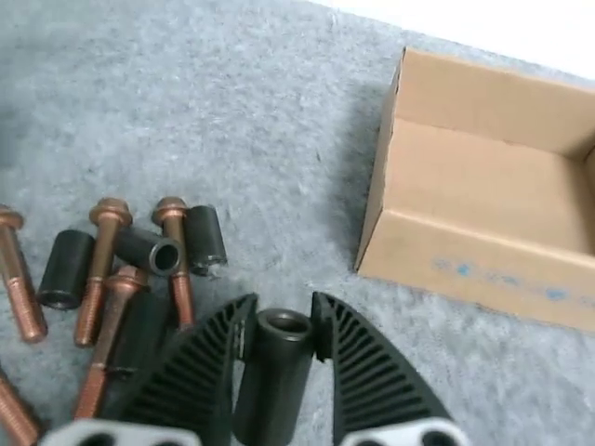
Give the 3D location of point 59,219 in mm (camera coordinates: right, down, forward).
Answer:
(-134, -2, 226)

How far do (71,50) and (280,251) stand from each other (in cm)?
24.0

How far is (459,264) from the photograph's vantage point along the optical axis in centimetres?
20.0

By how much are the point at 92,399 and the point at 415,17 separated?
1.343ft

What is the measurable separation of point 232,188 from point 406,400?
0.631ft

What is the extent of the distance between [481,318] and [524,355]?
0.086 feet

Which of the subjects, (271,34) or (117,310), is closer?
(117,310)

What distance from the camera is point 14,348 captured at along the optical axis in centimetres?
18.2

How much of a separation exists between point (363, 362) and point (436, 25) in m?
0.401

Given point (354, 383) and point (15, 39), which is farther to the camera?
point (15, 39)

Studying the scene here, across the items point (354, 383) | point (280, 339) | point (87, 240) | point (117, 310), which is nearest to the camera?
point (354, 383)

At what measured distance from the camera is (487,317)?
22.2 centimetres

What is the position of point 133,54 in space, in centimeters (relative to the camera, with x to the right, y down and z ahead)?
(-13.7, -13.2, 32.9)

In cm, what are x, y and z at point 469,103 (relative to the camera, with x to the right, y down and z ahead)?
(11.3, -8.5, 29.8)

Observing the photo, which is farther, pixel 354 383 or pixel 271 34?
pixel 271 34

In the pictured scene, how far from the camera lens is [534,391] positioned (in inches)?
7.87

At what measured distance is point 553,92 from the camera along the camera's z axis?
280mm

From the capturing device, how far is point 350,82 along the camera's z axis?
1.130 feet

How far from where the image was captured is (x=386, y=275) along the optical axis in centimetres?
22.0

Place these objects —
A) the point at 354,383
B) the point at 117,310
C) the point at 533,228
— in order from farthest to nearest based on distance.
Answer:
the point at 533,228 → the point at 117,310 → the point at 354,383

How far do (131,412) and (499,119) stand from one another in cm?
30.3

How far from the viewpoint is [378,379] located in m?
0.091

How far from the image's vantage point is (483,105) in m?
0.298
